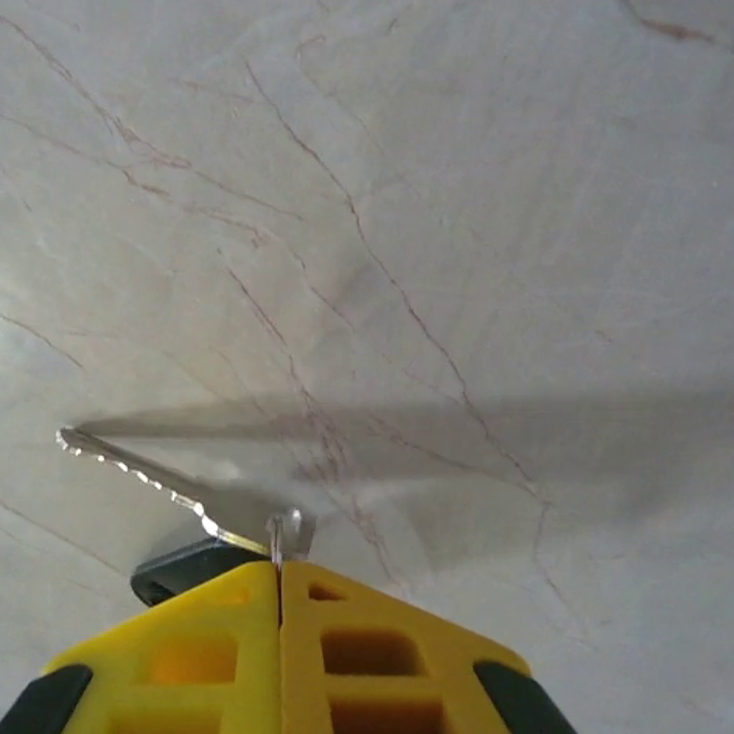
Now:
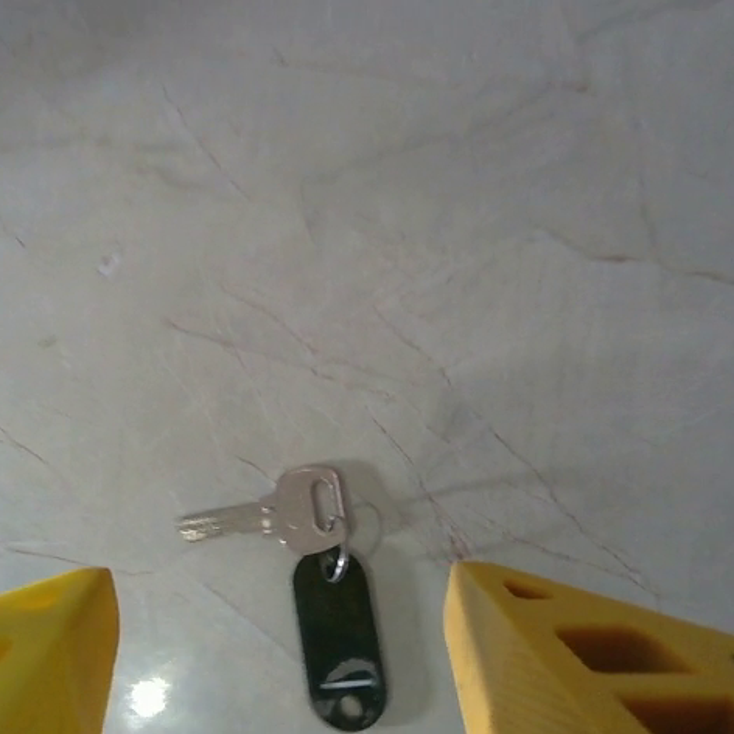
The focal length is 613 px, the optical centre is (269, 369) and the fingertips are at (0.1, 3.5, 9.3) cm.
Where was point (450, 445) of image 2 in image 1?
[342, 320]
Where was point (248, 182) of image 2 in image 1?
out of view
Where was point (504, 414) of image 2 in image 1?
[430, 281]
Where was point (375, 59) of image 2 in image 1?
out of view
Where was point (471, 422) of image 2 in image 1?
[380, 289]
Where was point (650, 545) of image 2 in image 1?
[558, 453]
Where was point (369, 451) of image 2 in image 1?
[220, 320]
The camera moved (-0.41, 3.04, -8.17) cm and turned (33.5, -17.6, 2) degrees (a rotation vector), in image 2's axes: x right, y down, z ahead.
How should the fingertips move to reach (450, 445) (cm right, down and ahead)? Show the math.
In image 1: (342, 320)
Lens distortion: small
Without the rotation = (342, 320) rotated by (-33.5, 17.6, -2) degrees = (585, 719)
Disparity in y = 719 - 445 = 274 px
Pixels from centre = 719 - 369 = 350 px
Depth = (focal length * move down - pixels from centre * move ahead) / disparity = (613 * 3.04 - 350 * (-8.17)) / 274 = (1863.52 - (-2859.5)) / 274 = 4723.02 / 274 = 17.2 cm
Right of the camera = (x - centre x) * depth / focal length = (450 - 269) * 17.2 / 613 = 5.1 cm
Down from the camera = (y - centre y) * depth / focal length = (445 - 369) * 17.2 / 613 = 2.1 cm
Offset = (right, down, depth) - fingertips = (5.1, 2.1, 17.2) - (0.1, 3.5, 9.3) = (5.0, -1.4, 7.9) cm
Would the fingertips close on that exact spot? no
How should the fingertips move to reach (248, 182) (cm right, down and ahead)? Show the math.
In image 1: out of view, so can't triangulate
Depth: about 20.5 cm
Right of the camera = (x - centre x) * depth / focal length = (248 - 269) * 20.5 / 613 = -0.7 cm
Down from the camera = (y - centre y) * depth / focal length = (182 - 369) * 20.5 / 613 = -6.3 cm
Offset = (right, down, depth) - fingertips = (-0.7, -6.3, 20.5) - (0.1, 3.5, 9.3) = (-0.8, -9.8, 11.2) cm
Would the fingertips close on that exact spot? no
